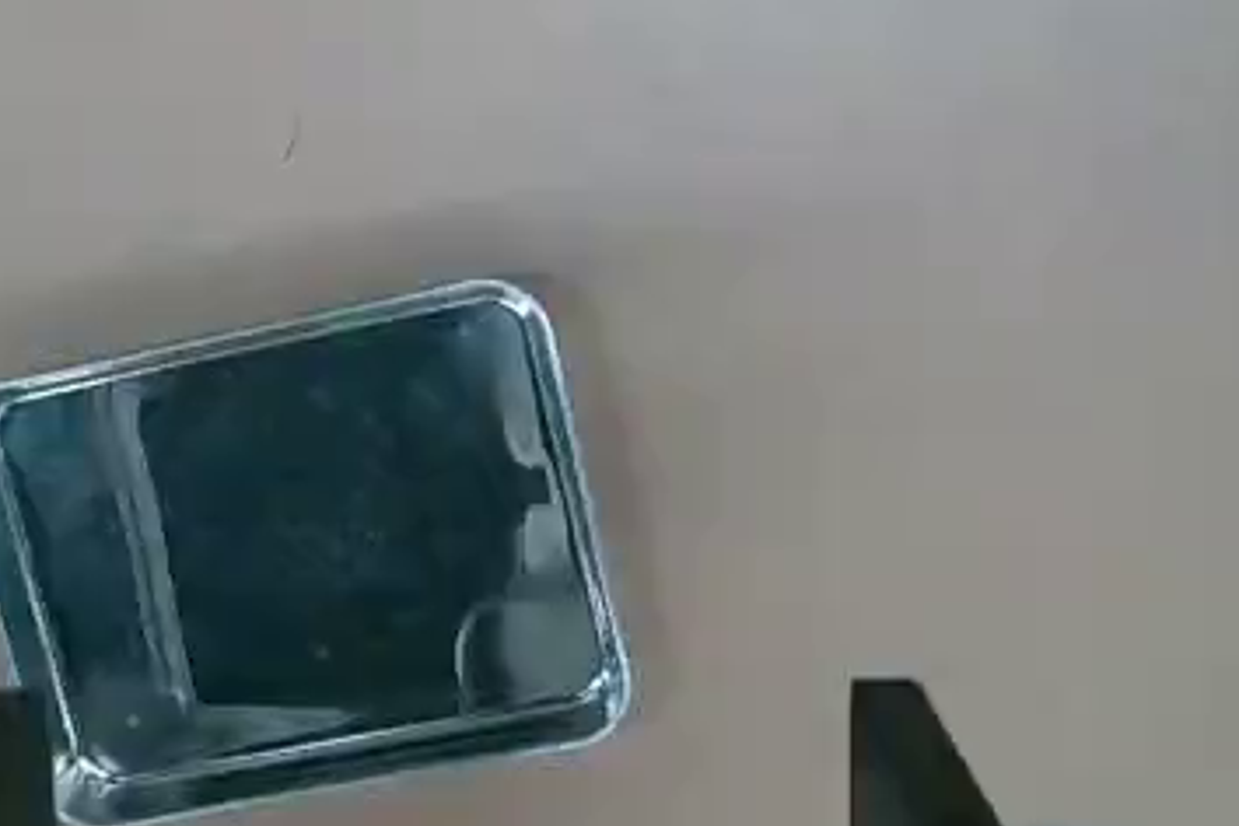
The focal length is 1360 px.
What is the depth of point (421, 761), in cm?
59.1
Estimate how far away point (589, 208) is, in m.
0.565
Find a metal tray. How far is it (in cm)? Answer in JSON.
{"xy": [295, 551], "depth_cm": 58.6}
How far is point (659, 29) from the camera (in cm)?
55.4
